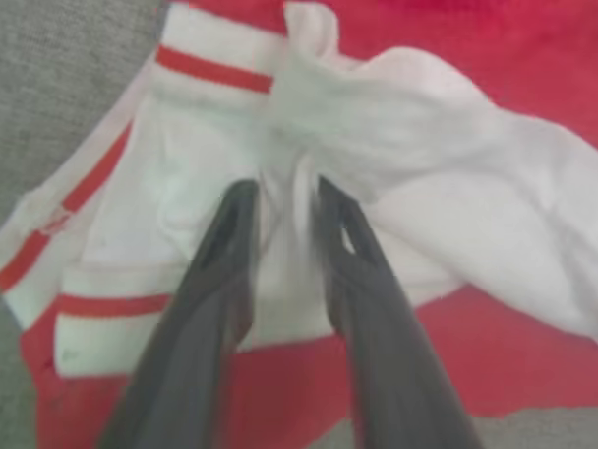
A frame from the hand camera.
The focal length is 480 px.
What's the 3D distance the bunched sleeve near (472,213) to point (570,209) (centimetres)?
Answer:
Just about 2.2 cm.
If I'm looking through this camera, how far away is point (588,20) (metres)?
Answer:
Roughly 0.135 m.
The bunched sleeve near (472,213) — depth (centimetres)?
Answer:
11.1 cm.
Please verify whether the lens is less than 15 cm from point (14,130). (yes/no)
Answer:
yes
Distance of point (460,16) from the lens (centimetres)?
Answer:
About 12.3 cm.
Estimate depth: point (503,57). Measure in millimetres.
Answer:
130 mm from the camera.
